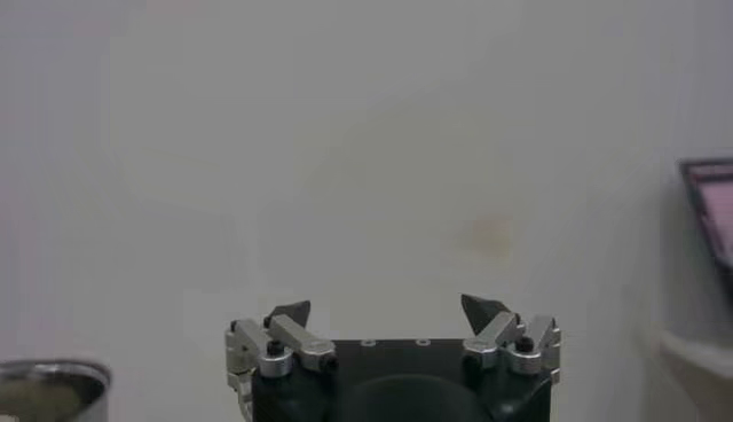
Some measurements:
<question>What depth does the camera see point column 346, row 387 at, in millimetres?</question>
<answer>134 millimetres</answer>
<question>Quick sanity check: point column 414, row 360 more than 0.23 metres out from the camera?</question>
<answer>no</answer>
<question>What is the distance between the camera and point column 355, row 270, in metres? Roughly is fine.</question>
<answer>0.57 metres</answer>
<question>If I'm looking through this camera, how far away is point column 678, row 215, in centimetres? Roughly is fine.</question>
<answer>55 centimetres</answer>
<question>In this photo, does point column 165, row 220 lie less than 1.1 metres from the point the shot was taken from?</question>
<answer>yes</answer>
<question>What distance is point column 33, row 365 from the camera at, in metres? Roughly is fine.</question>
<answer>0.38 metres</answer>
